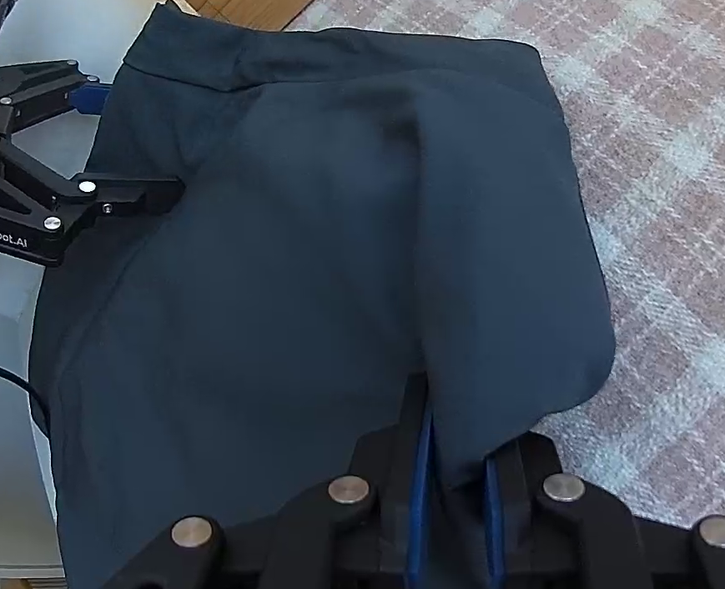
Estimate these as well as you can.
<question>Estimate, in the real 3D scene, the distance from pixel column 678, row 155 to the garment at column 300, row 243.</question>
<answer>133 mm</answer>
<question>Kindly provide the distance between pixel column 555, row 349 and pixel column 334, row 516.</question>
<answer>56 mm</answer>
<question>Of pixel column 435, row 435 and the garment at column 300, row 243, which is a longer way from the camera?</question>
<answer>the garment at column 300, row 243</answer>
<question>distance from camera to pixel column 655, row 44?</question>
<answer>161 mm</answer>
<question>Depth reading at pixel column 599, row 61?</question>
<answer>173 mm</answer>
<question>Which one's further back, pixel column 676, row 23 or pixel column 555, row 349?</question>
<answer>pixel column 676, row 23</answer>
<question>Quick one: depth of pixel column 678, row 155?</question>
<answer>148 mm</answer>
